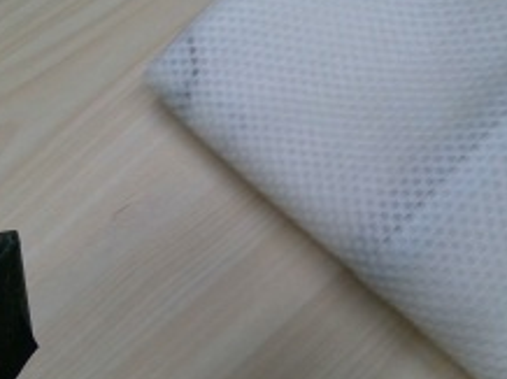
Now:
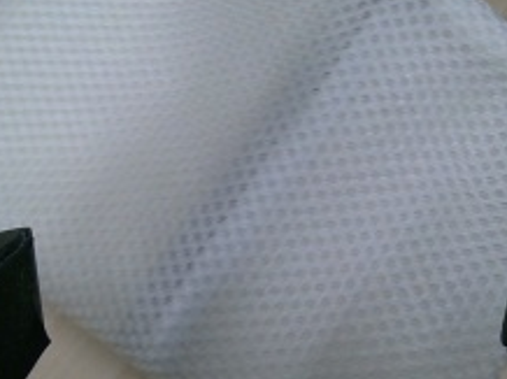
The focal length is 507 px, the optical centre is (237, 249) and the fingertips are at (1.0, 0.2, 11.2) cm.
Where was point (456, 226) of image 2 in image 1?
out of view
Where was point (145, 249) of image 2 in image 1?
[390, 174]
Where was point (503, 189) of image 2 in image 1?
out of view
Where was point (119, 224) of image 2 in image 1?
[365, 151]
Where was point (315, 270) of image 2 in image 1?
out of view
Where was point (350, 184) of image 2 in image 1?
out of view
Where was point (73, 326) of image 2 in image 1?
[301, 231]
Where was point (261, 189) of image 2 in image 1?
[497, 142]
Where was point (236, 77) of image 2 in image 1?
[486, 46]
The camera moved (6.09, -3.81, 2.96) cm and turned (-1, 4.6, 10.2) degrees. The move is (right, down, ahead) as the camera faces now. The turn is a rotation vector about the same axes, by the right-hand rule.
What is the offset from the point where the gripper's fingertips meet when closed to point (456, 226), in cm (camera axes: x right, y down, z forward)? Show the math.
Match in image 1: out of view, so can't triangulate
Depth by eye ≈ 15.9 cm
Right of the camera = (x - centre x) * depth / focal length = (456 - 237) * 15.9 / 507 = 6.9 cm
Down from the camera = (y - centre y) * depth / focal length = (226 - 249) * 15.9 / 507 = -0.7 cm
From the fingertips = (right, down, depth) - fingertips = (6.9, -0.7, 15.9) - (1.0, 0.2, 11.2) = (5.9, -0.9, 4.7) cm
Between the fingers? no
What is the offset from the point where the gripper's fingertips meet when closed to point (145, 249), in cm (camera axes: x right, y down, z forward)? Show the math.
Match in image 1: (390, 174)
Lens distortion: small
With the camera's turn undone = (390, 174) rotated by (1, -4.6, -10.2) degrees = (331, 145)
Disparity in x = 331 - 145 = 186 px
Pixels from centre = 331 - 237 = 94 px
Depth = (focal length * move right - pixels from centre * move ahead) / disparity = (507 * 6.09 - 94 * 2.96) / 186 = (3087.63 - 278.24) / 186 = 2809.39 / 186 = 15.1 cm
Right of the camera = (x - centre x) * depth / focal length = (145 - 237) * 15.1 / 507 = -2.7 cm
Down from the camera = (y - centre y) * depth / focal length = (249 - 249) * 15.1 / 507 = 0.0 cm
From the fingertips = (right, down, depth) - fingertips = (-2.7, 0.0, 15.1) - (1.0, 0.2, 11.2) = (-3.7, -0.2, 3.9) cm
Between the fingers? no
